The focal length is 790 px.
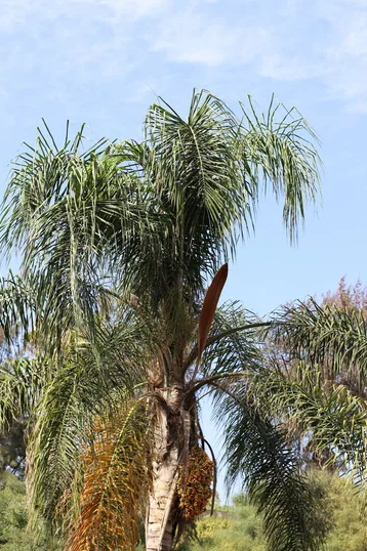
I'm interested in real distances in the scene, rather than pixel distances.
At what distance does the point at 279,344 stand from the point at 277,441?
1.27 meters

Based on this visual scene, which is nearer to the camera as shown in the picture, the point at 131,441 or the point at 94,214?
the point at 94,214

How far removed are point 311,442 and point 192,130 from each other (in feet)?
12.7

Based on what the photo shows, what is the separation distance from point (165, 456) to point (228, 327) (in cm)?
251

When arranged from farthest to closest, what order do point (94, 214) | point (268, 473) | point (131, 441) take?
point (268, 473)
point (131, 441)
point (94, 214)

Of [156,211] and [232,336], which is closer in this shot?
[156,211]

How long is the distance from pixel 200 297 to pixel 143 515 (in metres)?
2.62

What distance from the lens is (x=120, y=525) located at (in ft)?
24.9

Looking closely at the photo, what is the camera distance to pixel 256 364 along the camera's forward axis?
32.7 ft

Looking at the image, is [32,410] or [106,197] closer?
[106,197]

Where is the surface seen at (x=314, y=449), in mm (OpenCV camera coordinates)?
(1475, 1962, 8863)

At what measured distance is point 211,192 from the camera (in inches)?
315

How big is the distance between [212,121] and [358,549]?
49.2ft

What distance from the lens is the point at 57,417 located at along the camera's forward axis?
7661mm

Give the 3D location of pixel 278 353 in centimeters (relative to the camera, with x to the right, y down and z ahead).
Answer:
(121, 100, 999)

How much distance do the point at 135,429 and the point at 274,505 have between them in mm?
2773

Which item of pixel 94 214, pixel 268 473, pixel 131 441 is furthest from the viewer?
pixel 268 473

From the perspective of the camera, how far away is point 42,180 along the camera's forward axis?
24.5ft

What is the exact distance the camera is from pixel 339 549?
19.9m

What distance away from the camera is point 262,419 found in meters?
9.80

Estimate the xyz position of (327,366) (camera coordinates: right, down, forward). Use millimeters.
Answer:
(1729, 1089, 9437)

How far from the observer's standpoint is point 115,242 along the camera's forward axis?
25.5 feet

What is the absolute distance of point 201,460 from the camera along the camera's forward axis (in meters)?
8.75
